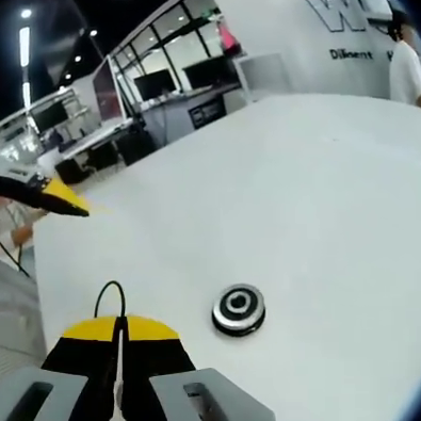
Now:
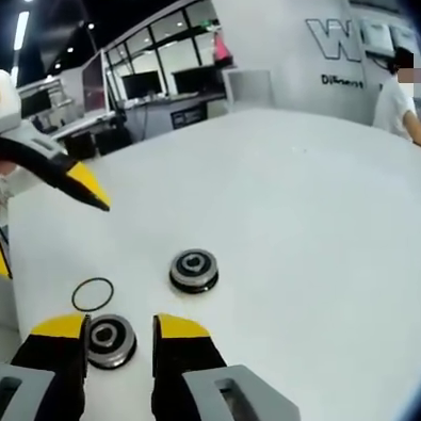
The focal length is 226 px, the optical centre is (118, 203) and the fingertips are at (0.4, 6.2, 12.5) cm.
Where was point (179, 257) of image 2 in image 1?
[222, 296]
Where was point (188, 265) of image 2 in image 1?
[232, 307]
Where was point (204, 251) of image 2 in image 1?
[248, 285]
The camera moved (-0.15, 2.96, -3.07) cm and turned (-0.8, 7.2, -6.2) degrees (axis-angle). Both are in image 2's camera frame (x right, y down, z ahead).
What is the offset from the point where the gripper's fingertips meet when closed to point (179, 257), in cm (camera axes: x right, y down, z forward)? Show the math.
Same point in image 1: (222, 296)
Lens distortion: too large to triangulate
Estimated depth ≈ 19.7 cm
Right of the camera ≈ 5.6 cm
Down from the camera ≈ 4.9 cm
Offset = (right, down, depth) - fingertips = (5.6, 4.9, 19.7) - (0.4, 6.2, 12.5) = (5.2, -1.3, 7.2) cm
Between the fingers? no
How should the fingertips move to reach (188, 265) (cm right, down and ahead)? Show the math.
Same point in image 1: (232, 307)
Lens distortion: too large to triangulate
Estimated depth ≈ 18.4 cm
Right of the camera ≈ 6.1 cm
Down from the camera ≈ 5.4 cm
Offset = (right, down, depth) - fingertips = (6.1, 5.4, 18.4) - (0.4, 6.2, 12.5) = (5.7, -0.8, 5.9) cm
Between the fingers? no
